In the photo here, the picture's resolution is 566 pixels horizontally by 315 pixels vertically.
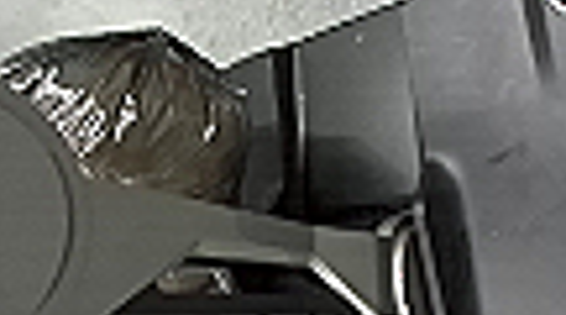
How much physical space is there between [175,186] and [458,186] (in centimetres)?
26.3

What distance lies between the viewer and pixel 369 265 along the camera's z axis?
39.8 cm

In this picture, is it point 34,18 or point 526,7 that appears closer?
point 526,7

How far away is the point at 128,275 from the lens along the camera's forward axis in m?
0.251

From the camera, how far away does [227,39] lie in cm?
103.2

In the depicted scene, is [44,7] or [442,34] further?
[44,7]

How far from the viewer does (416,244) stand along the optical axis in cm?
43.8

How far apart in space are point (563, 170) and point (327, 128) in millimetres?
292

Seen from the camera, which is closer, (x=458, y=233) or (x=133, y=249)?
(x=133, y=249)

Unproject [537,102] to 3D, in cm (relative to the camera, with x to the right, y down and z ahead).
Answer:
(23.1, -5.0, 40.9)

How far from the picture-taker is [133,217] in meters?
0.255

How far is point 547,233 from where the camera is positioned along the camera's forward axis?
0.399m

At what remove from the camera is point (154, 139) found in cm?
37.5

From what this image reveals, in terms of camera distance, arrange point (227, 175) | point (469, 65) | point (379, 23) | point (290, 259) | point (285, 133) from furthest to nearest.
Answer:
point (285, 133), point (379, 23), point (469, 65), point (227, 175), point (290, 259)

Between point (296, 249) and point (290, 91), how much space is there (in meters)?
0.329

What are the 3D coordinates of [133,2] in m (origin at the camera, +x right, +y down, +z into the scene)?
(-0.371, -0.389, 1.219)

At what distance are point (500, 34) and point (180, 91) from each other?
0.978ft

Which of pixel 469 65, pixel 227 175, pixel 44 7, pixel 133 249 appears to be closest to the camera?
pixel 133 249

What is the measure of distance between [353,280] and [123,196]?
0.208 meters

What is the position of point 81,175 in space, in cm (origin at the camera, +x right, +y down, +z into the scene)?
(-9.5, 0.9, 23.5)

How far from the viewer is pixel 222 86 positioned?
42.2cm

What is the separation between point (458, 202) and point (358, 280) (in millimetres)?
135

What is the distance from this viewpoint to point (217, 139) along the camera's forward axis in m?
0.401
